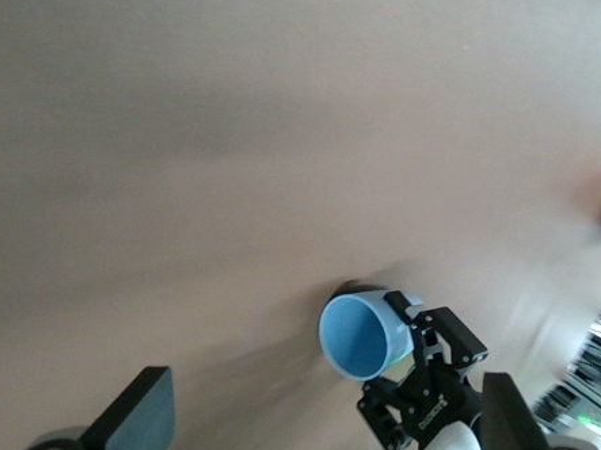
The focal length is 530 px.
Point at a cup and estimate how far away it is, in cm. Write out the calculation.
Position in the image: (364, 335)
Endpoints: (344, 293), (383, 371)
Size in pixels = sqrt((383 - 344)^2 + (371 - 293)^2) = 87 px
Real size ≈ 8.0 cm
Distance = focal length * real size / size in pixels = 530 * 8.0 / 87 = 48.7 cm
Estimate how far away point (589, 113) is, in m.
0.753
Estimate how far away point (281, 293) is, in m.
0.448
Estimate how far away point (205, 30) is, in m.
0.292
